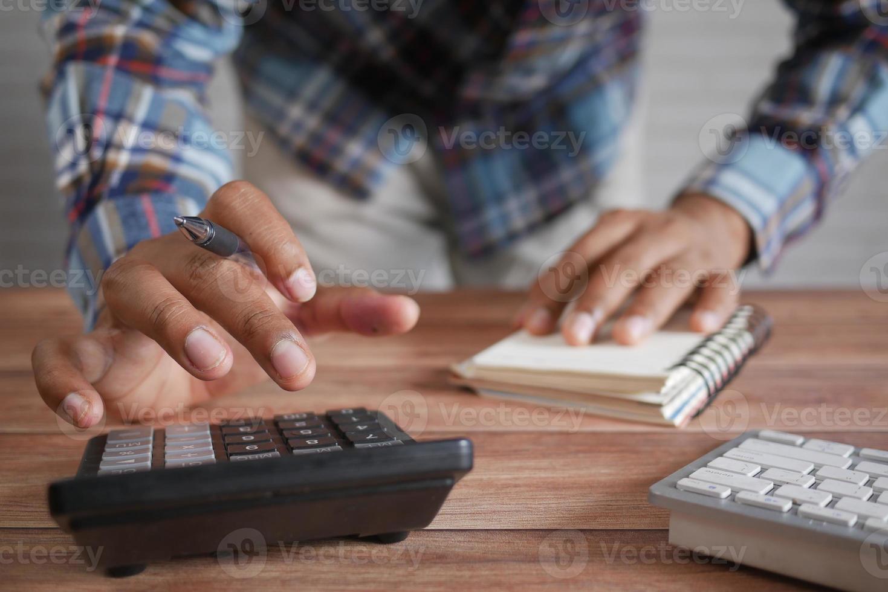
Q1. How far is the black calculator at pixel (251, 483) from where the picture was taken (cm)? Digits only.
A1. 34.1

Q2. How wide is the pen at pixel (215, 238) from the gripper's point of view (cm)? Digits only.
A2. 1.1

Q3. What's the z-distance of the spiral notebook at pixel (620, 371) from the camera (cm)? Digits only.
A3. 49.4

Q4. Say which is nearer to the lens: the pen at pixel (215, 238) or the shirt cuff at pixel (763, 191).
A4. pen

